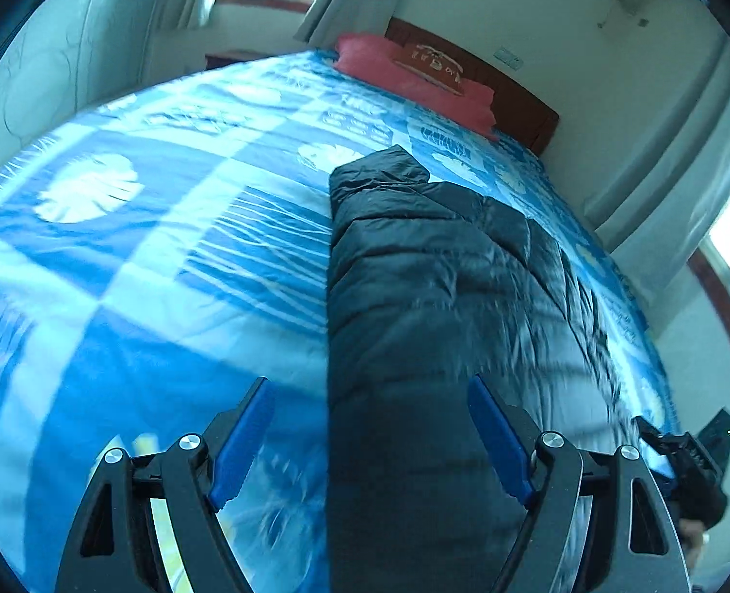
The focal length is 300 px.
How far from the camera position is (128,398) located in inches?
4.55

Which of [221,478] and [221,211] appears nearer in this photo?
[221,478]

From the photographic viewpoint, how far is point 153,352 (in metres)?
0.14

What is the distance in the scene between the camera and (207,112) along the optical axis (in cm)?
33.8

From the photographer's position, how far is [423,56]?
0.95m

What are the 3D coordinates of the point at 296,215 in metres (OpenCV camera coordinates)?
(-0.063, -0.075, 0.263)

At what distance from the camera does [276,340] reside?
0.588 feet

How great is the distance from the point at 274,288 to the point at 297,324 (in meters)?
0.03

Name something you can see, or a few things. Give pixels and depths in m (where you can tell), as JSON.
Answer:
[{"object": "dark quilted puffer jacket", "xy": [441, 318]}, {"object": "red pillow", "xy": [417, 80], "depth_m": 0.978}, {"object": "blue patterned bedspread", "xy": [150, 250], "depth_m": 0.176}, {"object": "dark wooden headboard", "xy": [524, 100], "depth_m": 1.236}]

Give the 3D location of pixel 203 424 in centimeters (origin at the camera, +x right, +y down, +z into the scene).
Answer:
(-8.5, 6.6, 12.9)

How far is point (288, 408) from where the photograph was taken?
0.506ft

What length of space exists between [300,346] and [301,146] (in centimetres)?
29.8

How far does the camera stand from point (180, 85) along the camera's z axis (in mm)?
385

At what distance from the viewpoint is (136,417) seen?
0.11m

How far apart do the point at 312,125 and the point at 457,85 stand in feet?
3.30

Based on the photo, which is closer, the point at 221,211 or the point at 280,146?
the point at 221,211

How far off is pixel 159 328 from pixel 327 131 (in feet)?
1.34

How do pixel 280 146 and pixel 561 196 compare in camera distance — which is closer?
pixel 280 146
